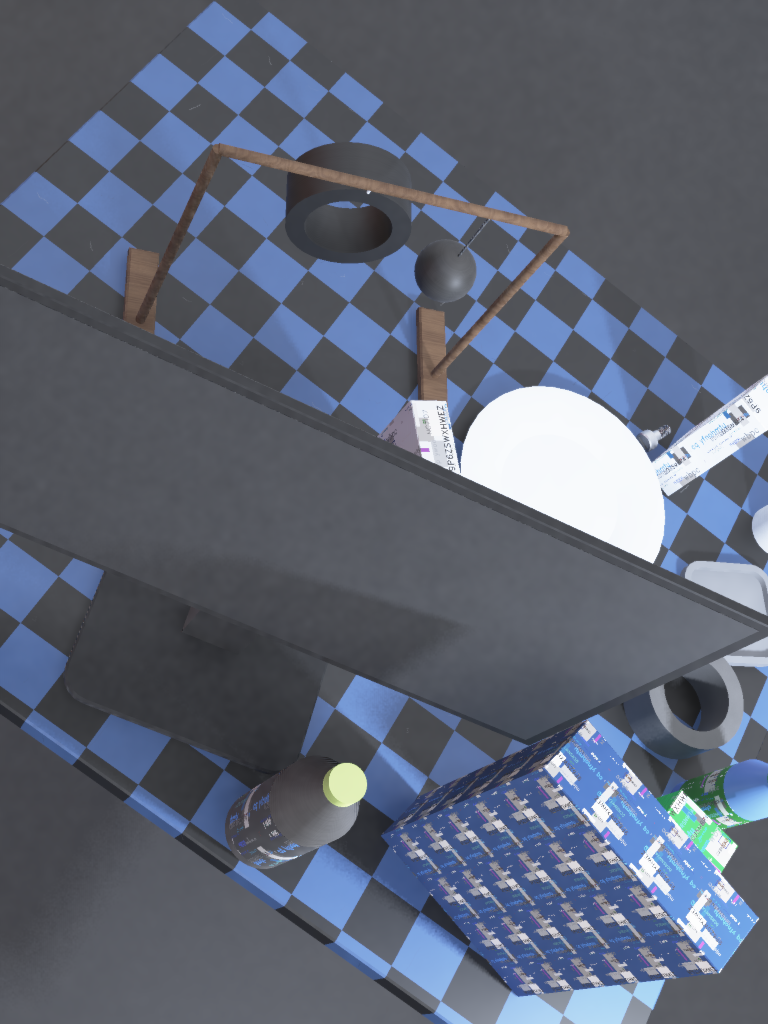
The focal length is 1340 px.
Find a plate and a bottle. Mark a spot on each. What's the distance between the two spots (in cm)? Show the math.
Plate: pixel (568, 465), depth ~ 143.1 cm
Bottle: pixel (295, 811), depth ~ 101.4 cm
Gap in the image plane ~ 38.2 cm
Depth gap = 143.1 - 101.4 = 41.7 cm
Straight-line distance = sqrt(gap in the image plane**2 + depth gap**2) = sqrt(38.2**2 + 41.7**2) = 56.6 cm
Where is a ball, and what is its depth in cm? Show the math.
Pixel: (445, 271)
Opposite edges: (431, 298), (459, 243)
Apparent size = sqrt((459 - 431)**2 + (298 - 243)**2) = 62 px
True size ~ 5.5 cm
Depth = focal length * true size / apparent size = 1340 * 5.5 / 62 = 118.9 cm
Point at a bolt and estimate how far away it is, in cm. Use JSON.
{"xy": [652, 437], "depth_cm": 146.6}
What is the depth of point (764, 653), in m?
1.44
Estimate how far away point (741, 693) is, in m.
1.35
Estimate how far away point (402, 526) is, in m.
0.89
